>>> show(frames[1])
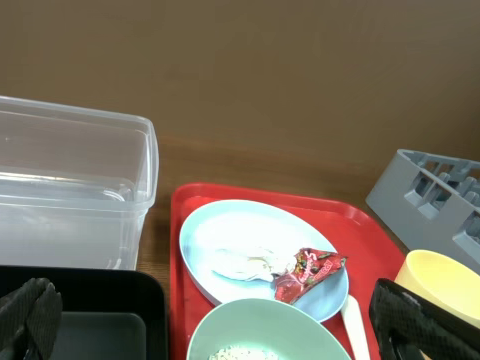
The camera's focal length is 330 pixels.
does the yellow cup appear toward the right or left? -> Right
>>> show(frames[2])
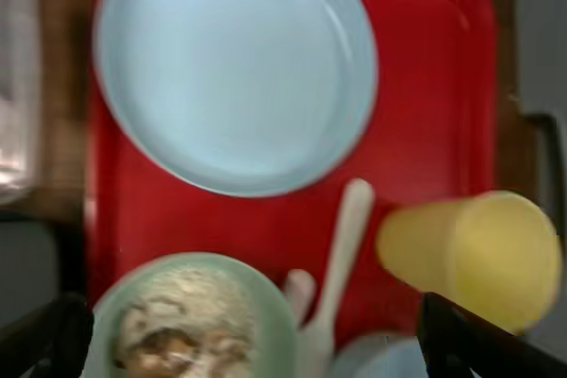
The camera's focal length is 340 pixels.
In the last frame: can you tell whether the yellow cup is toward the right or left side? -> Right
